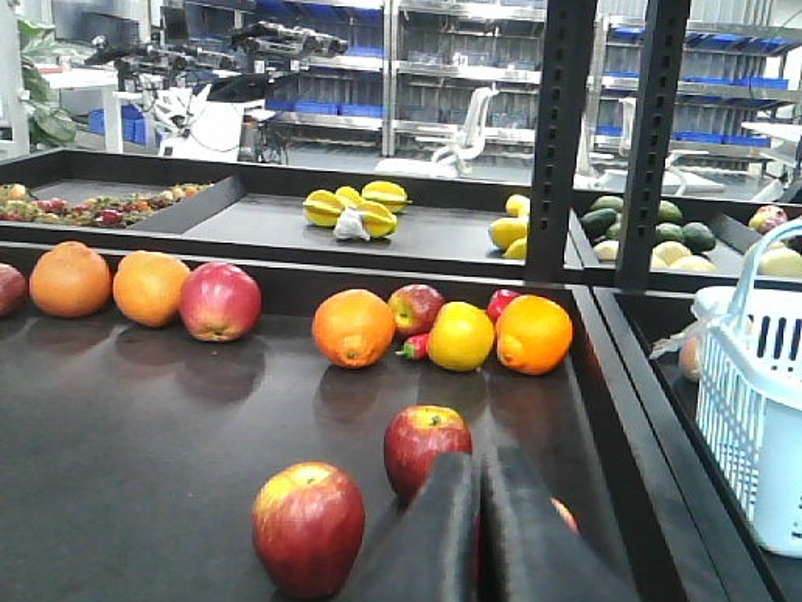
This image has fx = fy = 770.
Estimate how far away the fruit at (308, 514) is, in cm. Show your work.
Real span ~ 8.8 cm
Edge pixels: (308, 462), (308, 599)
Span in the image = 599 - 462 = 137 px
Depth = focal length * real span / span in the image = 770 * 8.8 / 137 = 49.5 cm
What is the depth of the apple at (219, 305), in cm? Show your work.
Real span ~ 9.7 cm
Edge pixels: (219, 262), (219, 341)
Span in the image = 341 - 262 = 79 px
Depth = focal length * real span / span in the image = 770 * 9.7 / 79 = 94.5 cm
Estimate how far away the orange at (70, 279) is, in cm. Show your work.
Real span ~ 9.7 cm
Edge pixels: (70, 241), (70, 318)
Span in the image = 318 - 241 = 77 px
Depth = focal length * real span / span in the image = 770 * 9.7 / 77 = 97.0 cm
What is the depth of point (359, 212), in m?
1.506
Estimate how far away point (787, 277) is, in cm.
128.2
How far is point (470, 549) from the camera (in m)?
0.094
